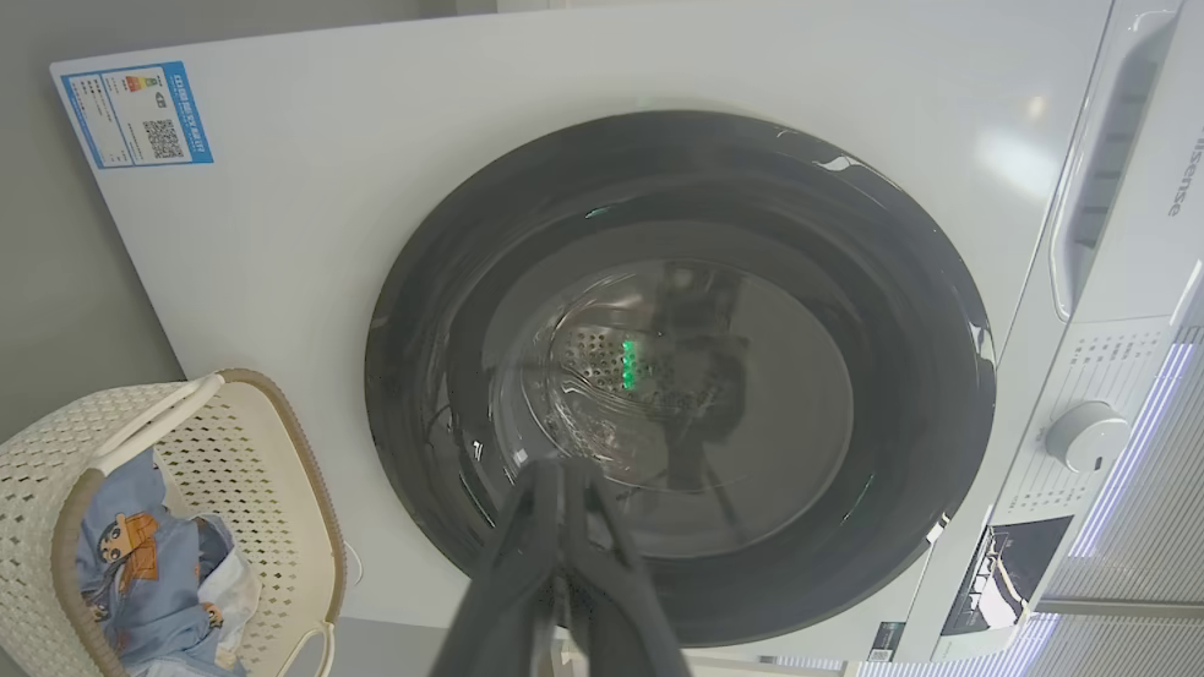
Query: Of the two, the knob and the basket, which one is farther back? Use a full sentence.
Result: Of the knob and the basket, the one farther from the camera is the knob.
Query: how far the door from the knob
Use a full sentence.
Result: The distance separating the door and the knob is roughly 29.2 cm.
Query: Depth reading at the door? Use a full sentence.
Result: The range from the camera to the door is 50.5 cm.
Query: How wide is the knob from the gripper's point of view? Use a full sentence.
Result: The span of the knob from edge to edge is 4.9 cm.
